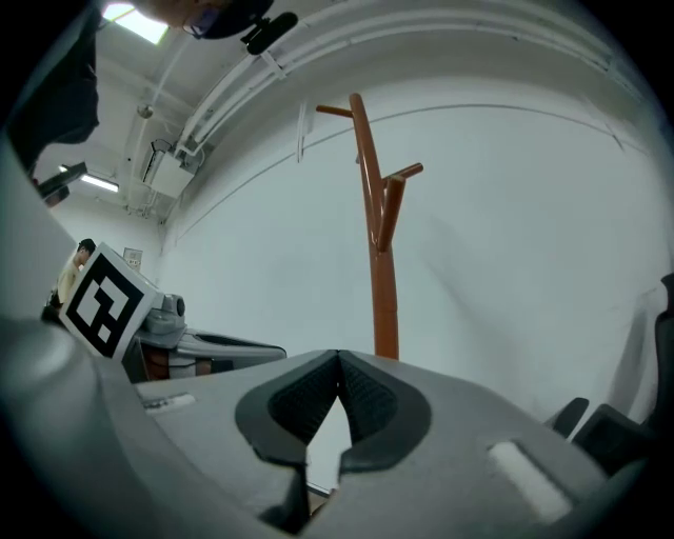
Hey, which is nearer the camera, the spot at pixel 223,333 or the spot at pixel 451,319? The spot at pixel 451,319
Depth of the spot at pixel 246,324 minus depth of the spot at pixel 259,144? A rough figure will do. -35 centimeters
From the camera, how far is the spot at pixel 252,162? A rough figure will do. 112 centimeters
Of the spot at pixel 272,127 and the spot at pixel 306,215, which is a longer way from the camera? The spot at pixel 272,127
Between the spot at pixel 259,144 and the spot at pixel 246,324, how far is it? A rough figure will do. 151 centimeters
